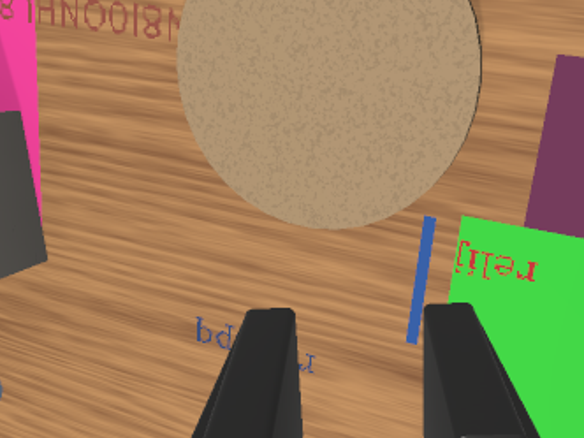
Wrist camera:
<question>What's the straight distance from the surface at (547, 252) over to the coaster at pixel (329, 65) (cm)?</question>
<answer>7.9</answer>
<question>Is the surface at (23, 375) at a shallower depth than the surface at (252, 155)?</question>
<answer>no</answer>
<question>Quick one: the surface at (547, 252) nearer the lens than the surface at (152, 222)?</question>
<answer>yes</answer>
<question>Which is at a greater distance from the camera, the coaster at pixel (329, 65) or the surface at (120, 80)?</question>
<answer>surface at (120, 80)</answer>
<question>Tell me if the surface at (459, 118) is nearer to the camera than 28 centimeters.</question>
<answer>yes</answer>
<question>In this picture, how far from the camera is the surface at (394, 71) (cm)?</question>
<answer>17.7</answer>
